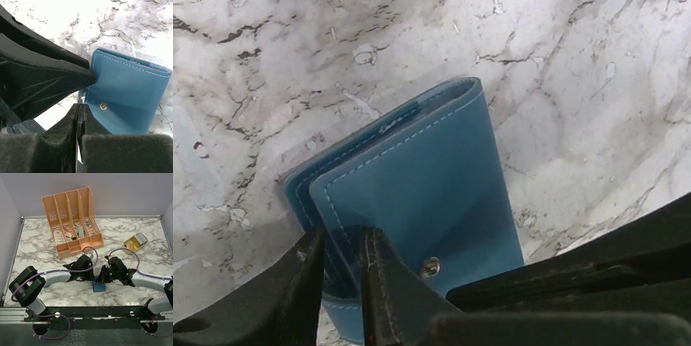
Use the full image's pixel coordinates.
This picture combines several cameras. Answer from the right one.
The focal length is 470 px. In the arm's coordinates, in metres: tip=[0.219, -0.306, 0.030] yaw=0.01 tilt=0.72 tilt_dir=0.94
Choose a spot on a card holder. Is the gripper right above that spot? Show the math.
Card holder: pixel (420, 188)
Going straight down, the gripper lands at: (342, 237)
Gap right in the image: about 0.028 m
Gap up in the image: about 0.013 m
Image right, in the arm's axes = (cos(yaw), sin(yaw)) = (cos(0.01), sin(0.01)) = (1.000, 0.010)
Image up, in the arm's axes = (-sin(yaw), cos(yaw)) = (-0.010, 1.000)
Move = gap right * image right + gap up * image up = 0.028 * (1.000, 0.010) + 0.013 * (-0.010, 1.000) = (0.028, 0.013) m
Target = tip + move = (0.219, -0.306) + (0.028, 0.013) = (0.247, -0.293) m
Length of the move = sqrt(0.028^2 + 0.013^2) = 0.031 m
Lined up (within 0.02 m)? 0.031 >= 0.02, so no
